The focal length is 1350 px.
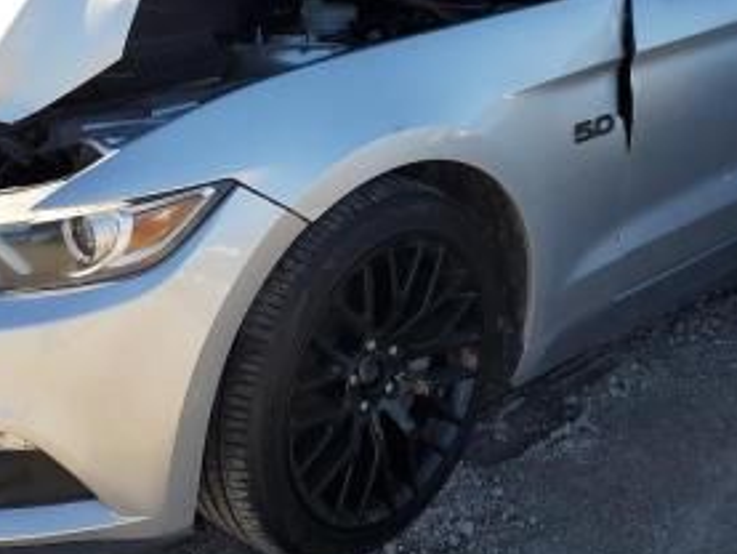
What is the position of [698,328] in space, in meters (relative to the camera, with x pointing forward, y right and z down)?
(3.94, 0.94, 0.14)

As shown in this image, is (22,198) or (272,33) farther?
(272,33)

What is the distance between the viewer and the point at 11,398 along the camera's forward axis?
224 cm

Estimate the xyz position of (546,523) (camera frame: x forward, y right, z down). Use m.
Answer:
(3.03, 0.39, 0.54)

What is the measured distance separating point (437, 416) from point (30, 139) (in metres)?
1.04

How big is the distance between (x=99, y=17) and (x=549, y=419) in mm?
1634

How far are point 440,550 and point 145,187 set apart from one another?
111 centimetres

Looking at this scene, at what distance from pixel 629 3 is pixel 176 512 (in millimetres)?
1565

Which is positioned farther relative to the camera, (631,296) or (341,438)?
(631,296)

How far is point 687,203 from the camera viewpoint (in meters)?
3.40

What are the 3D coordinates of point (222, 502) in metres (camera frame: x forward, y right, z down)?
(2.54, -0.27, 0.42)

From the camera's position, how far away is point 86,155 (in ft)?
7.96

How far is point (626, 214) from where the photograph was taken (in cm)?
321

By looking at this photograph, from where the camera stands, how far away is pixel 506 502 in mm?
3101

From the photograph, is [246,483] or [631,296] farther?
[631,296]

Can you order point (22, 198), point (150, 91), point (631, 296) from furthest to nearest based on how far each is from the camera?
point (631, 296), point (150, 91), point (22, 198)

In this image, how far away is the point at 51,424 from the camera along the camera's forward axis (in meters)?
2.27

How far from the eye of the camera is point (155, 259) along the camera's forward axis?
7.47 feet

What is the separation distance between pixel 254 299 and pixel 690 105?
1.41 meters

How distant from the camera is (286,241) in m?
2.41

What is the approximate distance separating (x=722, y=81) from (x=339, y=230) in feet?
4.44

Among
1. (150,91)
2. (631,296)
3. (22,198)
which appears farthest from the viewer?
(631,296)

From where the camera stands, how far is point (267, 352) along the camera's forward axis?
2429 mm
